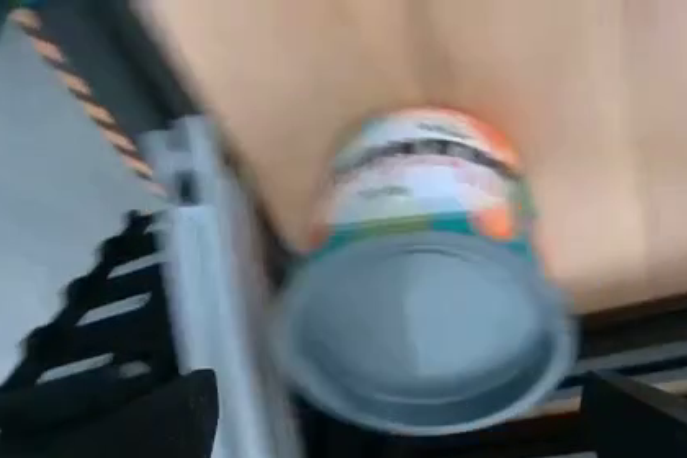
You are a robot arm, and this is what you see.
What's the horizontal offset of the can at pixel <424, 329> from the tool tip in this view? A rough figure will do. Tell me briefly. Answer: Looks like 5 millimeters right.
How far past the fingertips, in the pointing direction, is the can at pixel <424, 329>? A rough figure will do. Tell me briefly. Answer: Estimated 19 millimeters.
